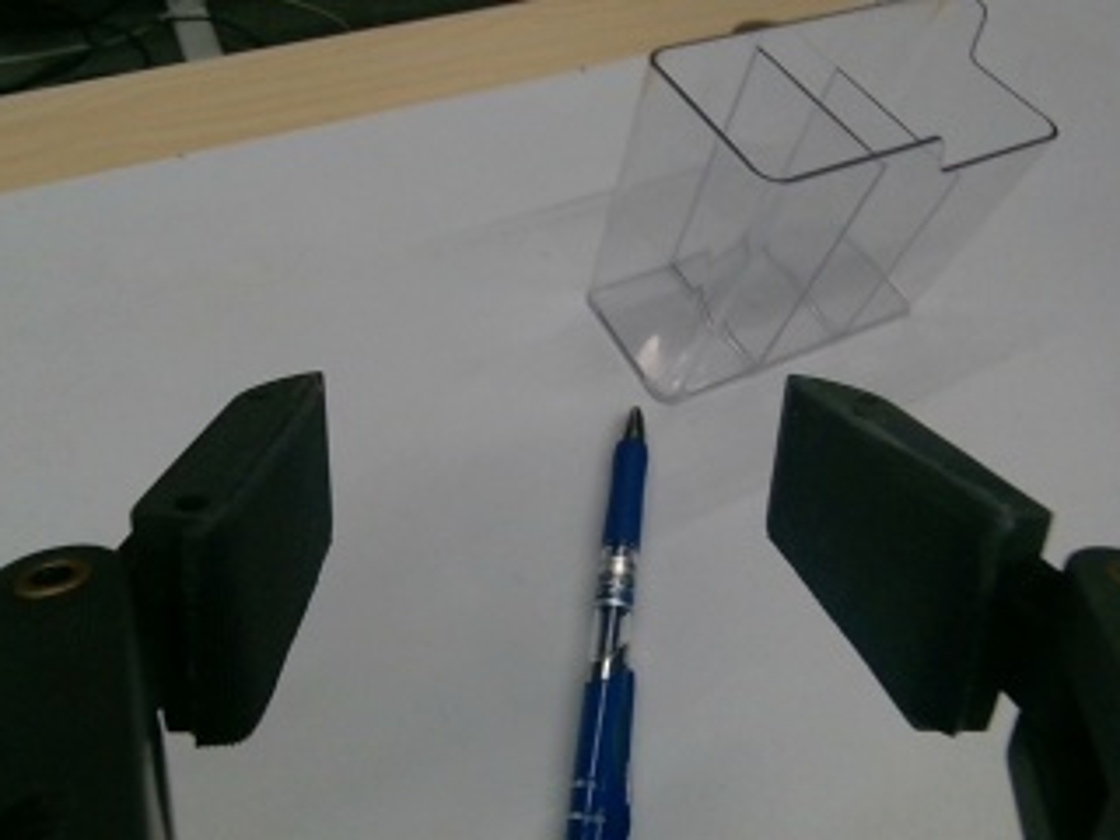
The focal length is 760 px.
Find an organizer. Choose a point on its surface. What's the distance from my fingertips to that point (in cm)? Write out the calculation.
Where the fingertips would meet: at (572, 433), depth ≈ 11.2 cm
Organizer: at (733, 278), depth ≈ 22.6 cm
Forward = object depth - fingertip depth = 22.6 - 11.2 = 11.4 cm
Right of the fingertips ≈ 5.8 cm
Down from the fingertips ≈ -4.4 cm
Distance = √(forward² + right² + down²) = √(11.4² + 5.8² + (-4.4)²) = 13.5 cm
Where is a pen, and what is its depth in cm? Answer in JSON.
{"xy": [600, 761], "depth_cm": 19.7}
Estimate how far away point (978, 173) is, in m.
0.236
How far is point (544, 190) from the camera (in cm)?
33.2
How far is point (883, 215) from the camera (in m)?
0.234
